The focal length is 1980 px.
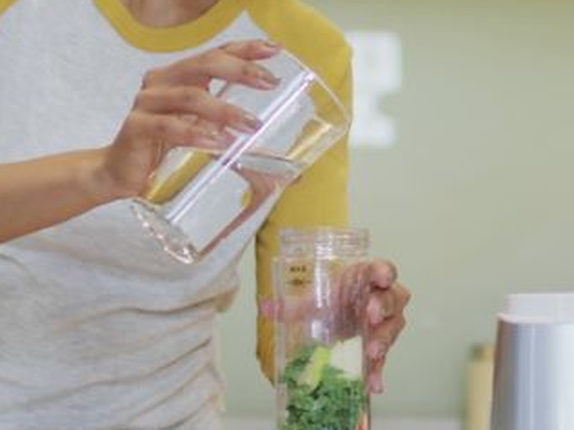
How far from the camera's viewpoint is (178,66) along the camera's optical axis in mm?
1184

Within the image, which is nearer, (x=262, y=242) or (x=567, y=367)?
(x=567, y=367)

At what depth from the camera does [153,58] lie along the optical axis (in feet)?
5.80

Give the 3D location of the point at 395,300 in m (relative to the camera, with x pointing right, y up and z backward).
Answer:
(0.07, -0.06, -1.36)

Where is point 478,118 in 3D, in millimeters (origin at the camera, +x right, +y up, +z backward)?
(299, 150, -3088)

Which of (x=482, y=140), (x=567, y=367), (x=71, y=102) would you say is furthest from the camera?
(x=482, y=140)

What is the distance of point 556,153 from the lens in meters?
3.07

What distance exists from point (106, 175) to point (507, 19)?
74.6 inches

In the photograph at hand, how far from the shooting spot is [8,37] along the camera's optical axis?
1.74 meters

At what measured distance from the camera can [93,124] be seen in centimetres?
174

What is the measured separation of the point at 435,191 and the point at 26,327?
1399 mm

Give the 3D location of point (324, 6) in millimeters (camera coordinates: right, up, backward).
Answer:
(58, 328, -3108)

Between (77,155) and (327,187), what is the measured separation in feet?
1.69

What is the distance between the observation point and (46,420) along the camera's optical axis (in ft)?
5.83

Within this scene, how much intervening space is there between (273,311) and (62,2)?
0.55 m

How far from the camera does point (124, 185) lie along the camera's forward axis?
4.12 ft

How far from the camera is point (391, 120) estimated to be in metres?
3.11

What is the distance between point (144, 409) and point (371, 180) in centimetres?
133

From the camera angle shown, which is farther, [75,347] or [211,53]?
[75,347]

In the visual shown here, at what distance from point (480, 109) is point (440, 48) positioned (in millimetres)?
116

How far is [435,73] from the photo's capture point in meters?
3.10

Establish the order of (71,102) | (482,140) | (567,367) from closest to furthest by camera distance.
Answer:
(567,367) < (71,102) < (482,140)
